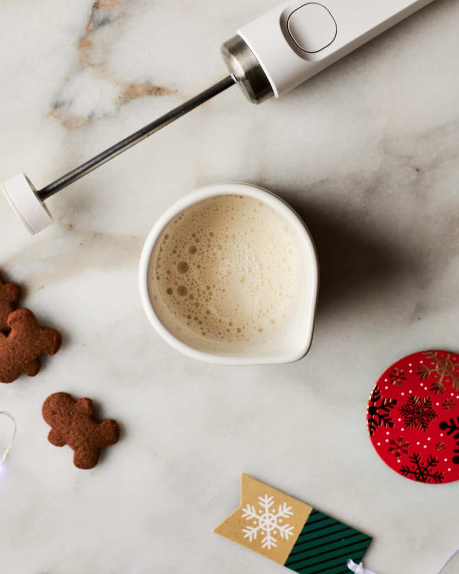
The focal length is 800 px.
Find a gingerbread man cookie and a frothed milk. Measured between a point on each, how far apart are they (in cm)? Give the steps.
Gingerbread man cookie: pixel (78, 428), depth: about 41.8 cm
Frothed milk: pixel (228, 274), depth: about 38.8 cm
Offset across the image: about 11.2 cm
Depth offset = 41.8 - 38.8 = 3.0 cm
Total distance = sqrt(offset across the image^2 + depth offset^2) = sqrt(11.2^2 + 3.0^2) = 11.6 cm
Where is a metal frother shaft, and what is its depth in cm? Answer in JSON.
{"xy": [134, 139], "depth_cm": 37.2}
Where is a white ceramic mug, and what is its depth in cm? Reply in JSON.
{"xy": [309, 297], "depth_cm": 35.4}
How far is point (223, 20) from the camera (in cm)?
39.1
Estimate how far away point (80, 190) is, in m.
0.40
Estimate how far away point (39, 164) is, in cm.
40.2
